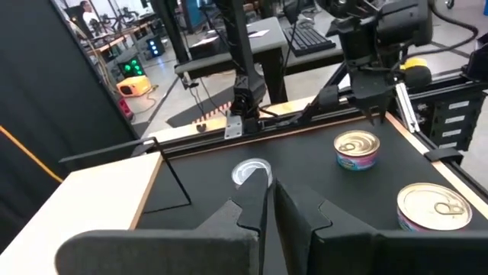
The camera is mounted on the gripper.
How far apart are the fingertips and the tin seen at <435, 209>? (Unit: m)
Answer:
approximately 0.380m
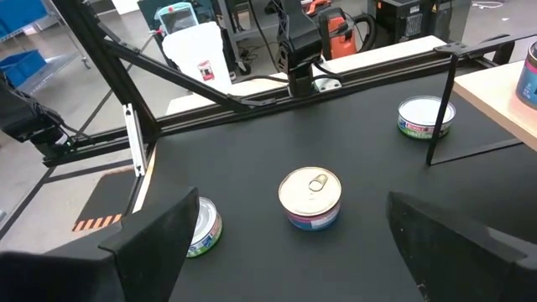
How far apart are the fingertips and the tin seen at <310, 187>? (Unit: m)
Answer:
approximately 0.277m
